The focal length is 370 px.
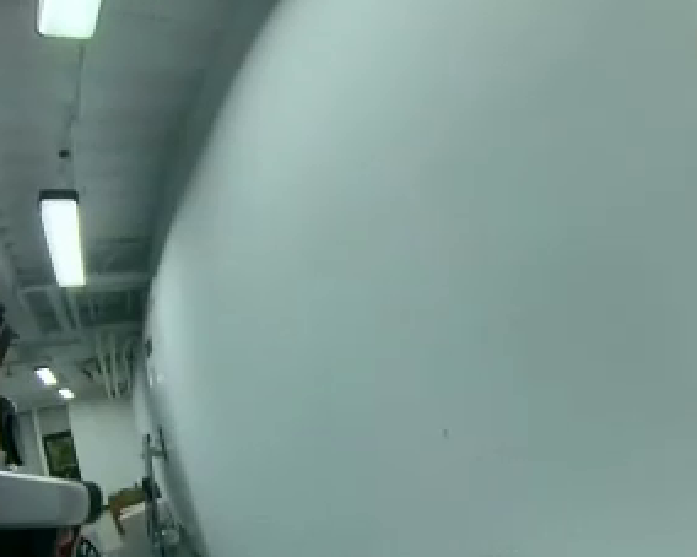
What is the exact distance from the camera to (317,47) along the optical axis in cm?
83.5

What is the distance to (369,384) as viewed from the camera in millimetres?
621

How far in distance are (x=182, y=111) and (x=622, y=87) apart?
2.066 m

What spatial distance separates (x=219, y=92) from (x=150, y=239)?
1.736 m

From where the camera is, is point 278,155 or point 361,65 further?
point 278,155

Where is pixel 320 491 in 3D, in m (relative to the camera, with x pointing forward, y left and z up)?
(0.774, 0.085, -0.480)

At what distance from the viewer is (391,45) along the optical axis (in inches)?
24.41

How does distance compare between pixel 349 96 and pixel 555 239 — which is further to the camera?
pixel 349 96

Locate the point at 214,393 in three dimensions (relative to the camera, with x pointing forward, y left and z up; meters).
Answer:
(1.457, 0.548, -0.433)

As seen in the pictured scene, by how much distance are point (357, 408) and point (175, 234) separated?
1744 mm

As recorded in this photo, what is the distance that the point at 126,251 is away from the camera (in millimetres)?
3002

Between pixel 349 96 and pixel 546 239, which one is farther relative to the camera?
pixel 349 96

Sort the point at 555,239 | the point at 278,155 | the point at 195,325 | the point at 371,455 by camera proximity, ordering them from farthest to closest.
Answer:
the point at 195,325 > the point at 278,155 > the point at 371,455 > the point at 555,239

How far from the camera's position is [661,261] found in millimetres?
269

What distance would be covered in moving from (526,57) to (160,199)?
98.68 inches

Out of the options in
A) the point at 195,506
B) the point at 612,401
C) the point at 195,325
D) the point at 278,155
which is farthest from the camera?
the point at 195,506

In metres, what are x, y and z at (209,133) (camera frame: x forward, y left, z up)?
(1.517, 0.551, 0.577)

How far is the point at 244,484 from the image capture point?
1.243 metres

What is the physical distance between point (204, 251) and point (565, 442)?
4.774ft

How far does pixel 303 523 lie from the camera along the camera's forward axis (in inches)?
33.71

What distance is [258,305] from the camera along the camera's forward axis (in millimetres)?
1035

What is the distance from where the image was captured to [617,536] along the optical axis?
10.04 inches

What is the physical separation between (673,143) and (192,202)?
174.2 centimetres
